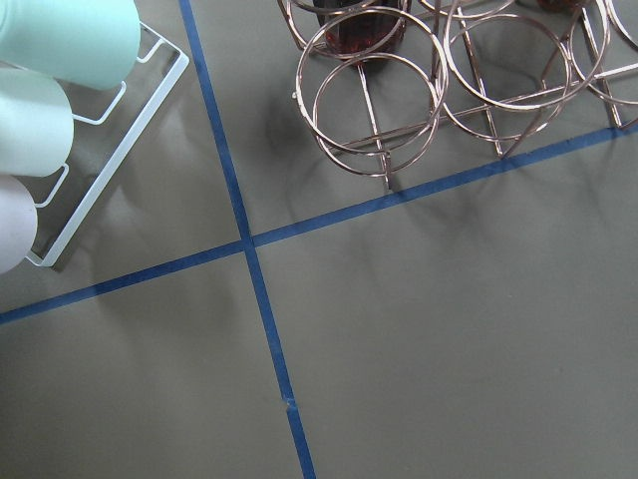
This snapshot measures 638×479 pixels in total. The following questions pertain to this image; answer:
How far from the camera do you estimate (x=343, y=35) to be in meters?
0.340

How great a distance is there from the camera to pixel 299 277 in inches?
15.11

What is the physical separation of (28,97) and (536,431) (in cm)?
42.6

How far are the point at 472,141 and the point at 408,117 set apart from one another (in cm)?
5.4

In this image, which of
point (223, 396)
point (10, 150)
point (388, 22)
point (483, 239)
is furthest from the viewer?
point (223, 396)

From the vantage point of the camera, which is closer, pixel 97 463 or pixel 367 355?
pixel 367 355

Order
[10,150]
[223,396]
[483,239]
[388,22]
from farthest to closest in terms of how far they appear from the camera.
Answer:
[223,396] → [483,239] → [388,22] → [10,150]

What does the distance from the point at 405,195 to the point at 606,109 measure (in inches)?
6.47

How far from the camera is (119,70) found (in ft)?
1.056

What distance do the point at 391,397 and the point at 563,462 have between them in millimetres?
133

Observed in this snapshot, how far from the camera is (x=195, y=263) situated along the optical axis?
1.311ft

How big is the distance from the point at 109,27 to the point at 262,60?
0.134 metres

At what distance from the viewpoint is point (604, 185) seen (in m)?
0.349

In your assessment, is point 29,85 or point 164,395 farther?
point 164,395

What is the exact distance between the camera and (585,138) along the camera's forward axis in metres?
0.354

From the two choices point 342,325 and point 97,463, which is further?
point 97,463

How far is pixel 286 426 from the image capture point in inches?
14.86

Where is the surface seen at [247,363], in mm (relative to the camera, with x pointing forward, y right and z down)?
(386, -60, 101)

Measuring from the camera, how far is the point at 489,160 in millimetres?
364

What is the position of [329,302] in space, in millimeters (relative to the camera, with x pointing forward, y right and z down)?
(378, 8, 49)

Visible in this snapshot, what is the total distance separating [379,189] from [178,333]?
20.9 cm

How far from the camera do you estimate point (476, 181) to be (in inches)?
14.38

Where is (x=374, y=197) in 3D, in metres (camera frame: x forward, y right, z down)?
(0.378, 0.045, -0.037)
